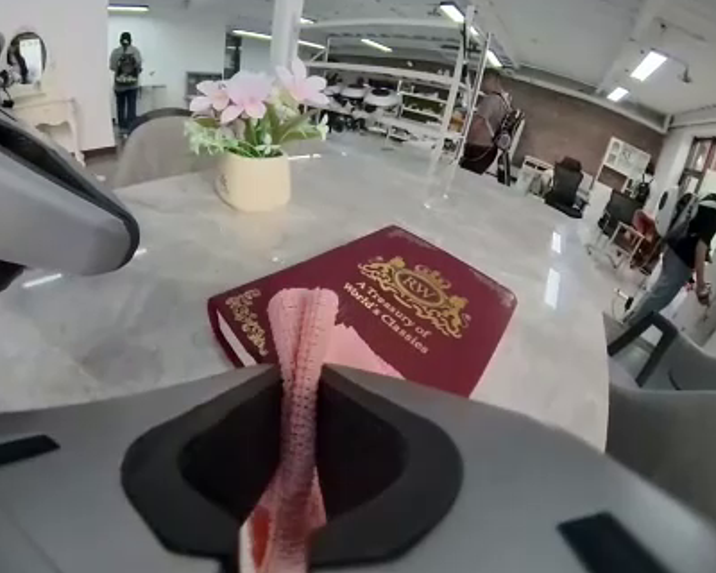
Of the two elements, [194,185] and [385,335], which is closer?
[385,335]

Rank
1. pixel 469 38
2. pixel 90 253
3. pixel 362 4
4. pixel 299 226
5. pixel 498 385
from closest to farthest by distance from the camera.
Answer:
pixel 90 253, pixel 498 385, pixel 299 226, pixel 469 38, pixel 362 4

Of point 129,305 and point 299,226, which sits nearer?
point 129,305

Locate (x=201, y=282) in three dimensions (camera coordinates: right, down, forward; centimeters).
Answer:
(-14.8, 0.0, 23.2)

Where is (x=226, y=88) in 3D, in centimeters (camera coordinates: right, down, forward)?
(-14.3, -22.2, 22.8)

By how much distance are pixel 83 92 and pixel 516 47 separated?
21.471 feet

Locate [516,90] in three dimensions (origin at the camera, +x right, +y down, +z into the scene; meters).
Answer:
(3.330, -3.611, 4.220)

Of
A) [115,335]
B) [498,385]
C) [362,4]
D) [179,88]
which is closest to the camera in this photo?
[115,335]

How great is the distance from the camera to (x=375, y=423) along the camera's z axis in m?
0.07

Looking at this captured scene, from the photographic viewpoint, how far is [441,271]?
25.7 centimetres

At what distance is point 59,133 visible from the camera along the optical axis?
144.2 cm

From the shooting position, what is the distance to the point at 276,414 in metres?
0.09

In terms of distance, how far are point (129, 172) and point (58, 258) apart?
64.5cm

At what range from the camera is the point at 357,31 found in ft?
6.86

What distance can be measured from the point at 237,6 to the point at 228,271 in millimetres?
5783

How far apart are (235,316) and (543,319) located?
345mm

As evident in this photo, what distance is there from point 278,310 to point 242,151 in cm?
30.7

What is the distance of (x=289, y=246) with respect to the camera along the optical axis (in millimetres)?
312

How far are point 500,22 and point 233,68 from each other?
464.4 cm

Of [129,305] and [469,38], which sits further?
[469,38]

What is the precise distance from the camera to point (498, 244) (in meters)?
0.46

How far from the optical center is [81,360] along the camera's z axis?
13.6cm

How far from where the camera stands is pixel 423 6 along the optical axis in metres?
2.72
